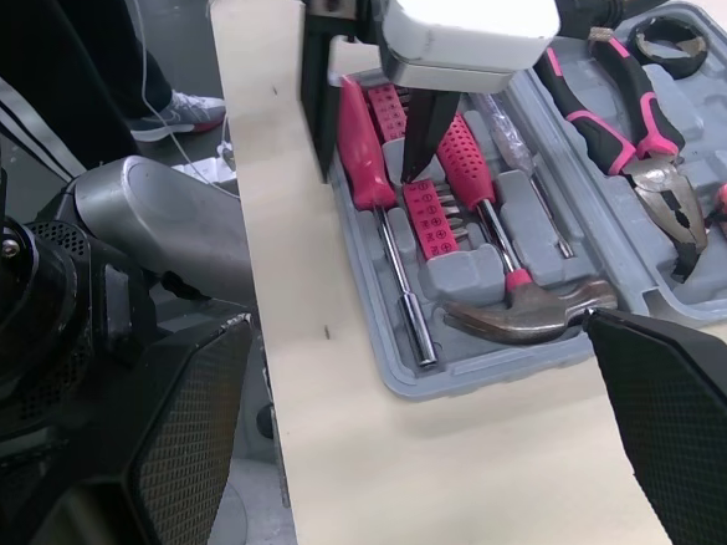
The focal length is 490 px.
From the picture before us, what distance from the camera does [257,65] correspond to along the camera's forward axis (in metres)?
0.347

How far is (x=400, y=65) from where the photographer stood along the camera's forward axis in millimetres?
127

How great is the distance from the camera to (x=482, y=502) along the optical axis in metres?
0.197

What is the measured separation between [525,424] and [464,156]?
139 millimetres

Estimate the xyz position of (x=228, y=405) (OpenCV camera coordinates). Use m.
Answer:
(-0.024, 0.023, 0.085)

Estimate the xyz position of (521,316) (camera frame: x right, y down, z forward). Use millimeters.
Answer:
(70, 19, 215)

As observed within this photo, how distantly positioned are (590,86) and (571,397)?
0.616ft

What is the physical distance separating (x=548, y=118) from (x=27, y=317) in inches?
11.35

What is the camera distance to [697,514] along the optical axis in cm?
6.6

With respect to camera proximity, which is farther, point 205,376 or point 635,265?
point 635,265

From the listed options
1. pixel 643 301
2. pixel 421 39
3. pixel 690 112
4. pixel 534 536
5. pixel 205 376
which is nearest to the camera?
pixel 205 376

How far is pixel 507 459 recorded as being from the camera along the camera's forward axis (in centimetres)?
20.4

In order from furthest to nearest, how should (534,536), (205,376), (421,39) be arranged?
(534,536)
(421,39)
(205,376)

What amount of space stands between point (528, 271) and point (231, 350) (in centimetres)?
17.5

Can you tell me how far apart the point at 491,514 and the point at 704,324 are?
128 millimetres

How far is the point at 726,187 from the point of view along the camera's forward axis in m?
0.236

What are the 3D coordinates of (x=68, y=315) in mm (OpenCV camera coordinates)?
(-154, 22, 256)

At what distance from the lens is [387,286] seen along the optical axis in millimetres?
237

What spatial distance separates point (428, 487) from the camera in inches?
7.95

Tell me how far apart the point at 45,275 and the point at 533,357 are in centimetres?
23.7

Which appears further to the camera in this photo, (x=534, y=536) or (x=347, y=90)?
(x=347, y=90)

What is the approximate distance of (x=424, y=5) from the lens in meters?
0.114
